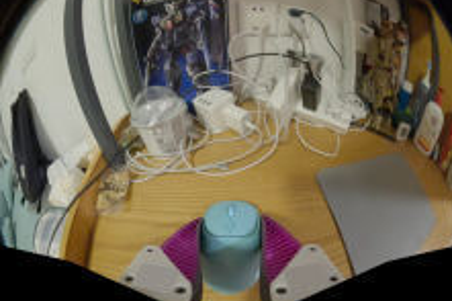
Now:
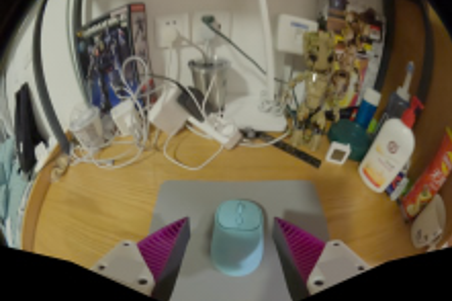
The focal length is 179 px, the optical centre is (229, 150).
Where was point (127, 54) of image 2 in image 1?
[221, 31]
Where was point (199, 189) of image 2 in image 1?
[350, 172]
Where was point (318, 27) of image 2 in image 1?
[374, 33]
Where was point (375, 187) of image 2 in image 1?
[425, 151]
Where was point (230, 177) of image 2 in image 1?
[360, 157]
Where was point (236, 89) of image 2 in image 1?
hidden
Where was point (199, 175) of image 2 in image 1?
[340, 160]
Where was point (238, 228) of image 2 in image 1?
moved
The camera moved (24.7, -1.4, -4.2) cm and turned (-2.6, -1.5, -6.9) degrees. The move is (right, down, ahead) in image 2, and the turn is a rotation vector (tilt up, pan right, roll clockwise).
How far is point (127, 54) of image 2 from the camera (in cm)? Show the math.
Match in image 1: (221, 31)
Lens distortion: too large to triangulate
Estimated depth ~ 31.0 cm
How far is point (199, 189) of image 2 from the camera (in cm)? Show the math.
Match in image 1: (350, 172)
Lens distortion: too large to triangulate
Estimated depth ~ 28.1 cm
